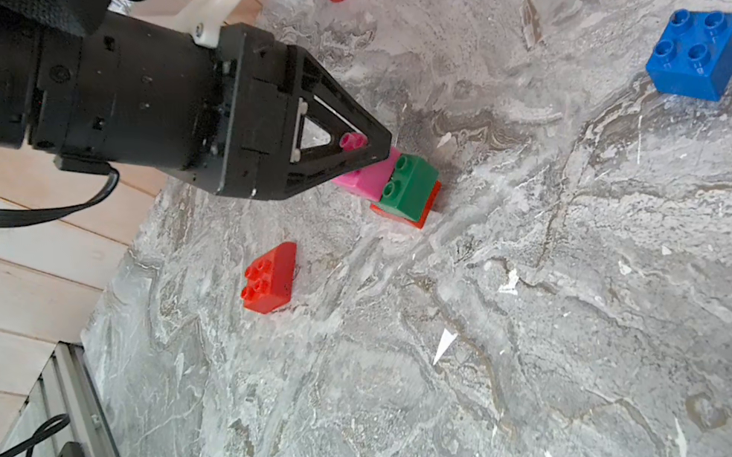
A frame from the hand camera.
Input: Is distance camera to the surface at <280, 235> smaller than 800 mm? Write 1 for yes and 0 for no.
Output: 1
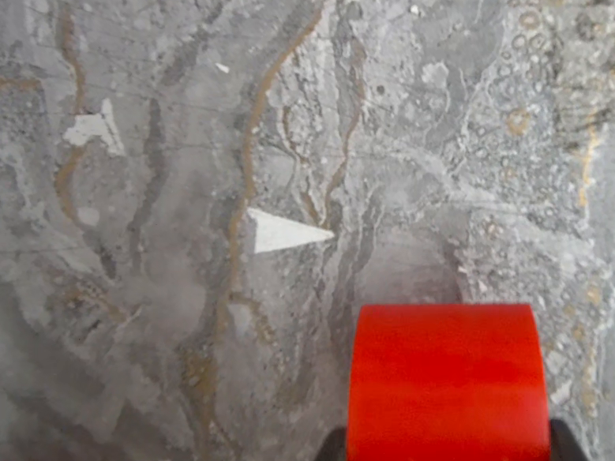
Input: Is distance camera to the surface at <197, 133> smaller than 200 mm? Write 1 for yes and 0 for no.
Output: 1
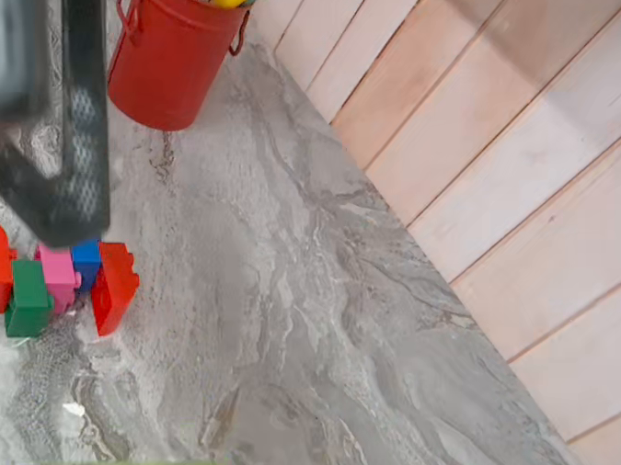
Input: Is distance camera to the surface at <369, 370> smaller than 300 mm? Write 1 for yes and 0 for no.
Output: 0
